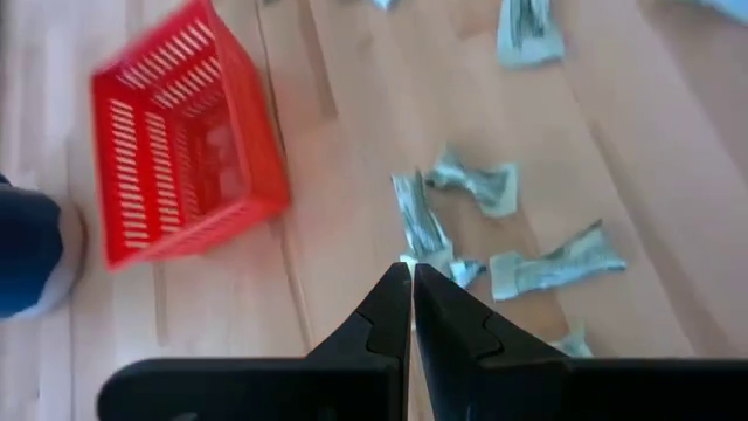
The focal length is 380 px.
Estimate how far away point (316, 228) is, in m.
0.239
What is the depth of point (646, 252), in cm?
17.2
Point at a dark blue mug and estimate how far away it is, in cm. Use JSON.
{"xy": [42, 235], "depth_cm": 28.5}
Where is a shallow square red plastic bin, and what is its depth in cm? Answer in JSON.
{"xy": [193, 183], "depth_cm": 28.3}
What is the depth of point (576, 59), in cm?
20.1
